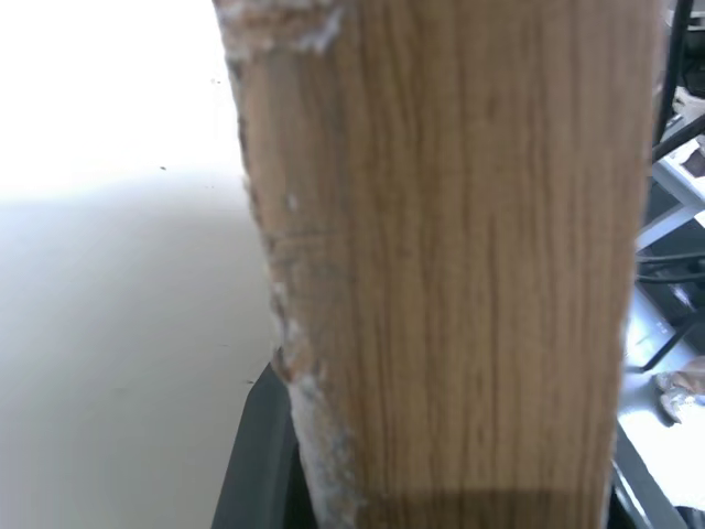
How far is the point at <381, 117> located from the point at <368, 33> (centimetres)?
0.8 cm
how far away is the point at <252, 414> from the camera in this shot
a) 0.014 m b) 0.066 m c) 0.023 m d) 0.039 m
b
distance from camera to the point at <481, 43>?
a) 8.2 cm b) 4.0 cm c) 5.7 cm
b
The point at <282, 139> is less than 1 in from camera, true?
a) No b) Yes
a
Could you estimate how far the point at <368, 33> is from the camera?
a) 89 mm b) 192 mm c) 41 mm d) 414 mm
c
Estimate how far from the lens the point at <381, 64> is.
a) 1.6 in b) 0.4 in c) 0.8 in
a
